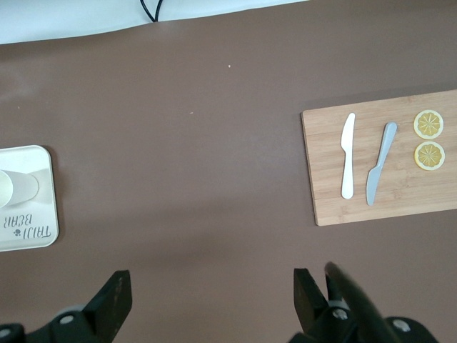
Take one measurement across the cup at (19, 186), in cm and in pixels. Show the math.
Real size ≈ 6.0 cm
Opposite edges: (19, 172), (19, 202)
Apparent size = 202 - 172 = 30 px
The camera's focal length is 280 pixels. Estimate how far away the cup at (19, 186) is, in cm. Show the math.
Distance from the camera = focal length · real size / apparent size = 280 · 6.0 / 30 = 56.0 cm
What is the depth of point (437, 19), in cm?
56.9
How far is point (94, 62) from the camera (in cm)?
59.7
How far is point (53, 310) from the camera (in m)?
0.597
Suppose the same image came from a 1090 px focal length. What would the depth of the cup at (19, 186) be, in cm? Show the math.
Distance from the camera = focal length · real size / apparent size = 1090 · 6.0 / 30 = 218.0 cm
